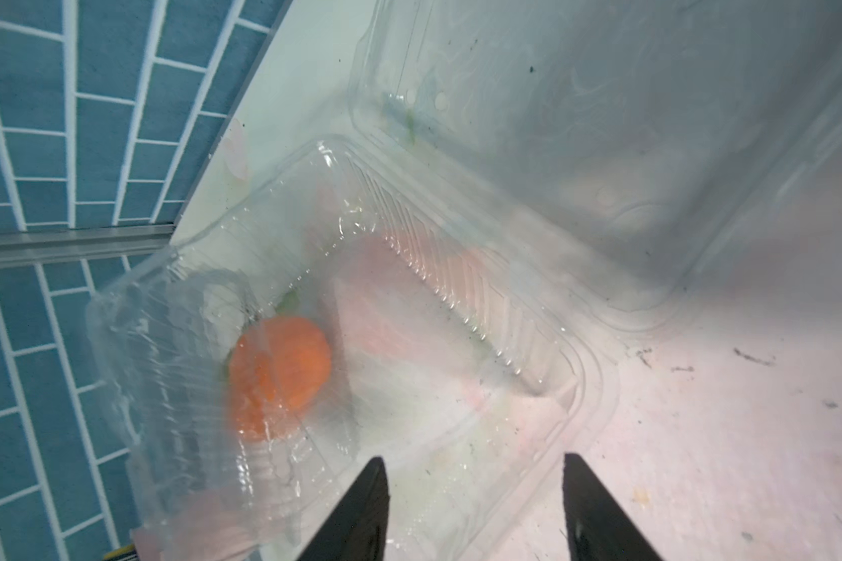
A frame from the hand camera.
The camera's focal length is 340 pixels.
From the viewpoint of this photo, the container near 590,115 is 12.6 cm away.
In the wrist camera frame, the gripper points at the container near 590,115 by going up.
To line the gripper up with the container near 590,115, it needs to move 4.5 cm to the right.
